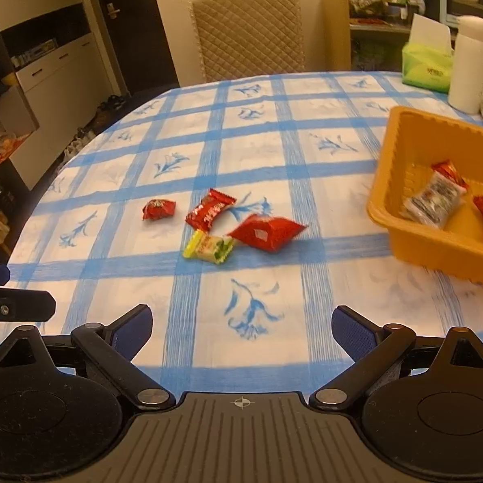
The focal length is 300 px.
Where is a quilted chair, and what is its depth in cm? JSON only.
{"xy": [249, 32], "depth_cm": 101.3}
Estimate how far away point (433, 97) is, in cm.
46.8
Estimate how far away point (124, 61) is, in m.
2.660
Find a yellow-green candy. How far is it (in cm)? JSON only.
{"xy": [209, 248], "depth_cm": 27.8}
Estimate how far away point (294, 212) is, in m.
0.309
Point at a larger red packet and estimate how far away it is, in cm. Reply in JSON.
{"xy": [267, 232], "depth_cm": 26.5}
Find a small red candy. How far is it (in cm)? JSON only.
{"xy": [158, 210], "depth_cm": 32.6}
